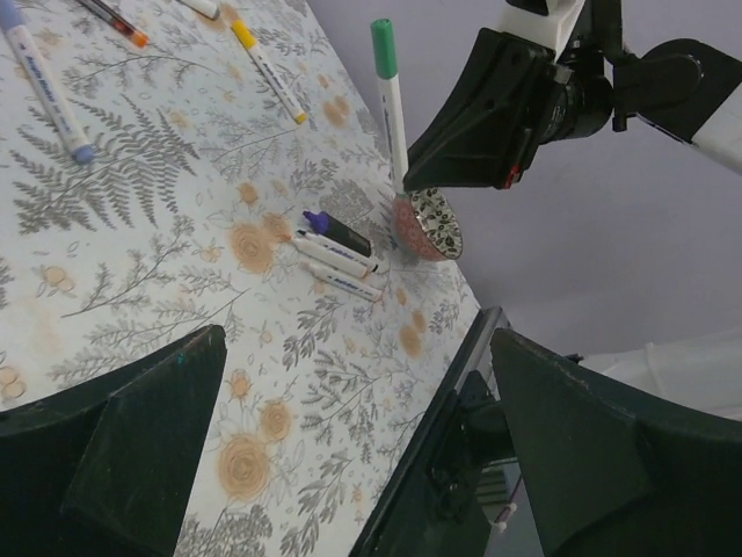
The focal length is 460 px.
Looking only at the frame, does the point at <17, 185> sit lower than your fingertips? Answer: No.
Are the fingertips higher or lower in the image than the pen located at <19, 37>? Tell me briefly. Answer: In the image, the fingertips appear lower than the pen located at <19, 37>.
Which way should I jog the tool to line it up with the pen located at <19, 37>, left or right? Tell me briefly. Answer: Relative to the gripper, the pen located at <19, 37> is on the left.
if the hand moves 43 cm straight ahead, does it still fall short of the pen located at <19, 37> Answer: no
